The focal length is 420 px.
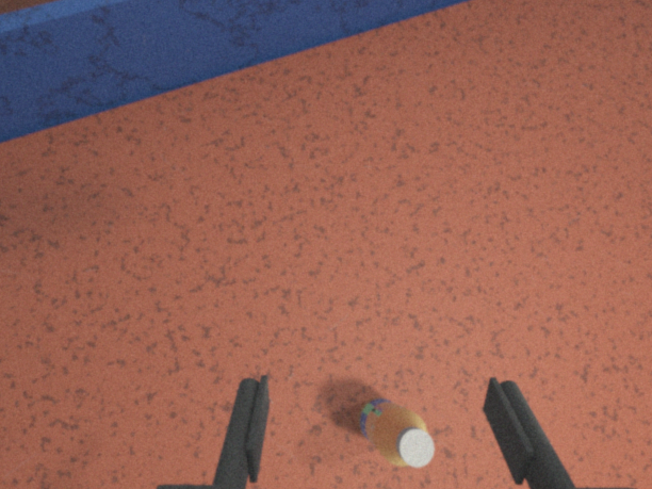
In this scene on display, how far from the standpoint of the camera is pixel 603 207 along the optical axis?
1.971 ft

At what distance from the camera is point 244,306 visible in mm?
518

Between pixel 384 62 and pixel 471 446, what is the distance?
1.767 feet

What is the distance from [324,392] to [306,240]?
0.191 meters

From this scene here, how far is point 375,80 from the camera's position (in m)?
0.616

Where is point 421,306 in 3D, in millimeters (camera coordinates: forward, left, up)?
(540, -123, -80)

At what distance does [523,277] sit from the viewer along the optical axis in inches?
22.15

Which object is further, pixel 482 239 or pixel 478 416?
pixel 482 239

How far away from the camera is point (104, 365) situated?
487 millimetres

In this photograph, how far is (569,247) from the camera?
1.902 ft

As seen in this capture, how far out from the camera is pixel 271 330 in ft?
1.687

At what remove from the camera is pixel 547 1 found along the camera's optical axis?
0.684 m

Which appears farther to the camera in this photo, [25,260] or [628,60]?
[628,60]

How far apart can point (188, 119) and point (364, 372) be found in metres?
0.407

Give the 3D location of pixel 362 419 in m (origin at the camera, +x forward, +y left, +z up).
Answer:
(0.471, -0.042, -0.198)

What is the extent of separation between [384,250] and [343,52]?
1.002 ft

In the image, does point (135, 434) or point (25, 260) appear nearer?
point (135, 434)
